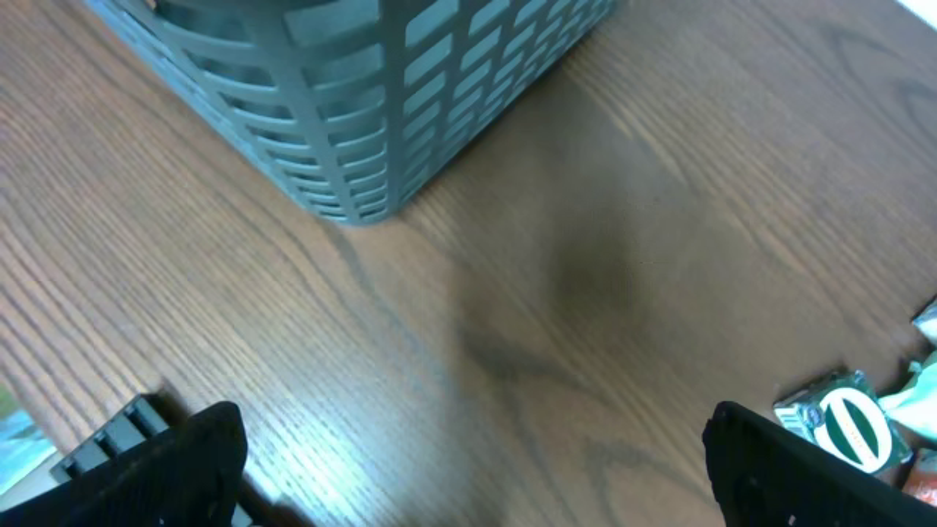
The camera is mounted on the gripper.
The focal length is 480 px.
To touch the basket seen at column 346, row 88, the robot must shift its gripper 1.7 inches left, 2.1 inches up and 4.2 inches forward.
